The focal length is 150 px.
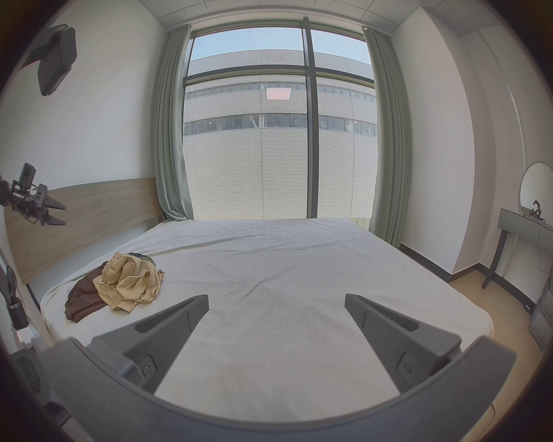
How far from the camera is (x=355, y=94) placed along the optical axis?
1.230 meters

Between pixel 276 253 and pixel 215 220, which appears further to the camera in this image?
pixel 215 220

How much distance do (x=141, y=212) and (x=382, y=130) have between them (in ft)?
8.130

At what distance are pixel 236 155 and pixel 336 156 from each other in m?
1.031

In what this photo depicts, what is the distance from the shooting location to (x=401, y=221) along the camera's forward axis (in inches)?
55.42

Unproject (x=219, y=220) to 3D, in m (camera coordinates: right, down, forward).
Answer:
(-0.589, -0.010, 1.459)

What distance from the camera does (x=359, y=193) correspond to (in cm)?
148.1

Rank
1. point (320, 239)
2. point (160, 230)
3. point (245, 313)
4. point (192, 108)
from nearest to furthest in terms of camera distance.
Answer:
point (245, 313) → point (320, 239) → point (160, 230) → point (192, 108)

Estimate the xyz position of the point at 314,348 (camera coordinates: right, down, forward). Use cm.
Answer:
(9.2, 30.7, 28.8)

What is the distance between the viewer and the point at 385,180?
51.25 inches

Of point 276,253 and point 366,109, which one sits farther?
point 366,109

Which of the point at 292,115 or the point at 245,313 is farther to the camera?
the point at 292,115

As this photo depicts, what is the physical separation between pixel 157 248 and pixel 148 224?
2.160 ft

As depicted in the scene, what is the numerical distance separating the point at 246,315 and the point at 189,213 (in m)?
1.426

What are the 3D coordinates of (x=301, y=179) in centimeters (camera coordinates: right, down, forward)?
(26.4, -44.5, 153.6)

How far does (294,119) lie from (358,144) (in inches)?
28.54

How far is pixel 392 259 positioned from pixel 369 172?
114.2 centimetres

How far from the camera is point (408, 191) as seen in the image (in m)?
1.323

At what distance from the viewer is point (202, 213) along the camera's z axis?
61.21 inches

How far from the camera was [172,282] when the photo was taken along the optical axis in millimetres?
515

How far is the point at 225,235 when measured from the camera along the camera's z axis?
1045 mm

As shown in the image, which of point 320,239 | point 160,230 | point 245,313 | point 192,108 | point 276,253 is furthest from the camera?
point 192,108

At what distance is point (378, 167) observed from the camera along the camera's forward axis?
1319 mm
